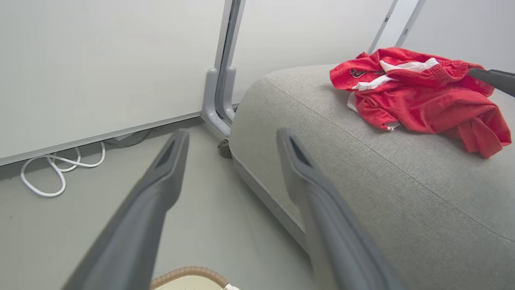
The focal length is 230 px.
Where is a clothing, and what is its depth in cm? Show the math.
Location: (419, 102)
Edge pixels: (413, 131), (434, 56)
Size in the image = √((434 - 413)² + (131 - 56)²) = 78 px
Real size ≈ 12.2 cm
Depth = focal length · real size / size in the image = 230 · 12.2 / 78 = 36.0 cm
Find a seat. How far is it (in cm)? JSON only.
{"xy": [414, 202], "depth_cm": 31.5}
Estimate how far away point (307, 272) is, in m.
0.52
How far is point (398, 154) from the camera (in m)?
0.35
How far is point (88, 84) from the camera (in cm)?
54.4
